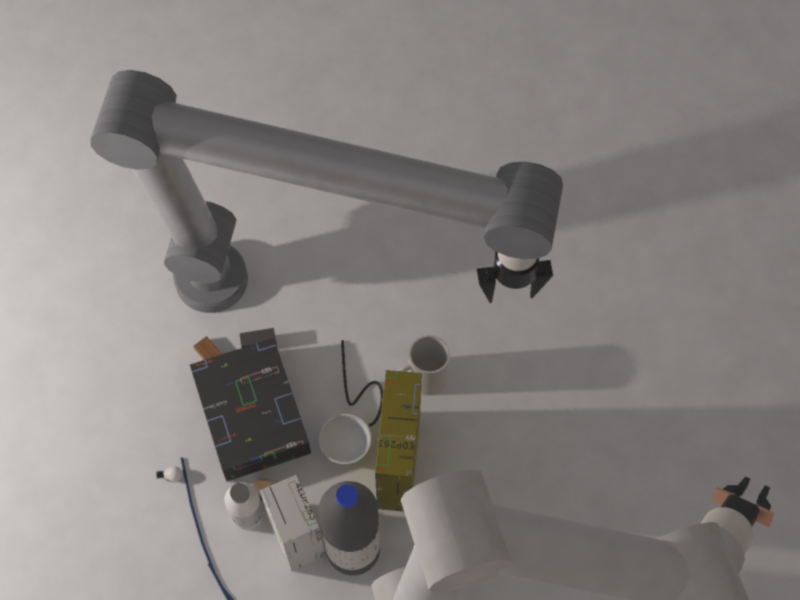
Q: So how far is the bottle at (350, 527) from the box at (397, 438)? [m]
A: 0.18
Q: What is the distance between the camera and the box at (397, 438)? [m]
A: 2.13
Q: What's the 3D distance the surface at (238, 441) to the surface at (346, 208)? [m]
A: 0.50
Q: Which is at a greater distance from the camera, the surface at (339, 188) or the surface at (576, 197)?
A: surface at (576, 197)
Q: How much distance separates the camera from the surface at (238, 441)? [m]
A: 2.27
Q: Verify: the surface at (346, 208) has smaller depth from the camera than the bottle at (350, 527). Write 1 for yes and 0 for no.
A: 0
